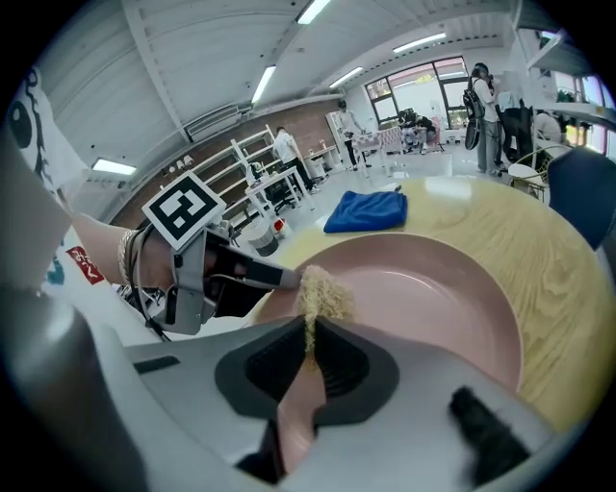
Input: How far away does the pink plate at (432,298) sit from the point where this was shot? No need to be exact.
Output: 12 centimetres
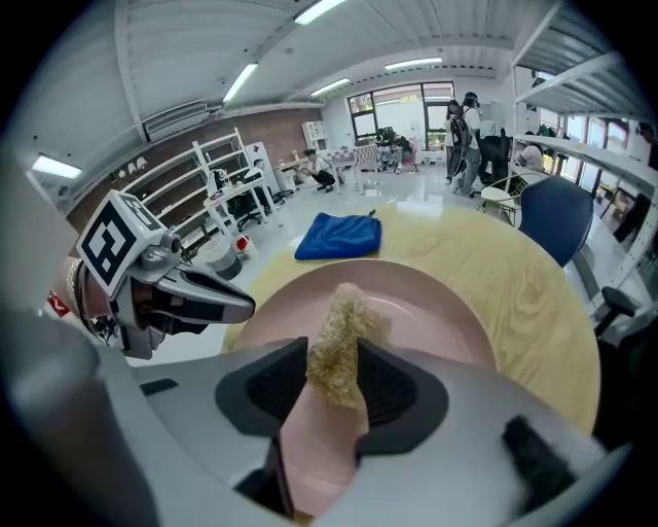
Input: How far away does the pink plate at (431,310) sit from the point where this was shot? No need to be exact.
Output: 15 centimetres
